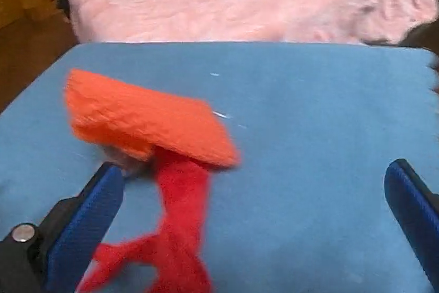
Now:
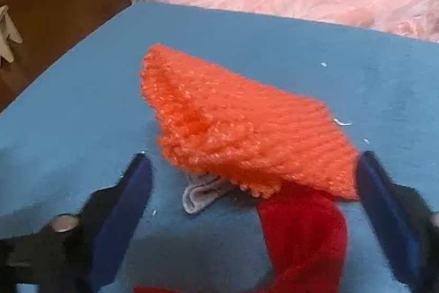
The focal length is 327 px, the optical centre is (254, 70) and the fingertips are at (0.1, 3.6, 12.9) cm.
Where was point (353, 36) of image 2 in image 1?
[241, 48]
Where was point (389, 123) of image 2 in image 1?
[265, 110]
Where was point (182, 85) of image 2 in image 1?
[91, 98]
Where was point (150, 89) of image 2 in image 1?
[68, 104]
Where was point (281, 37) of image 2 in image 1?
[179, 57]
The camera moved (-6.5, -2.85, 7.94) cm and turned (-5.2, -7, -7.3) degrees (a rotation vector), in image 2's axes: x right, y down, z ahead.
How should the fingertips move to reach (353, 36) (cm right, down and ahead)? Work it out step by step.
In image 1: (241, 48)
Lens distortion: too large to triangulate
Estimated depth ~ 34.8 cm
Right of the camera ~ 11.0 cm
Down from the camera ~ -3.8 cm
From the fingertips = (right, down, depth) - fingertips = (11.0, -3.8, 34.8) - (0.1, 3.6, 12.9) = (10.9, -7.4, 21.9) cm
Would closing now pinch that exact spot? no
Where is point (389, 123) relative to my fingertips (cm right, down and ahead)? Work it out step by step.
In image 1: (265, 110)
Lens distortion: too large to triangulate
Estimated depth ~ 24.9 cm
Right of the camera ~ 11.1 cm
Down from the camera ~ 4.3 cm
From the fingertips = (right, down, depth) - fingertips = (11.1, 4.3, 24.9) - (0.1, 3.6, 12.9) = (11.0, 0.7, 12.0) cm
Would closing now pinch that exact spot? no
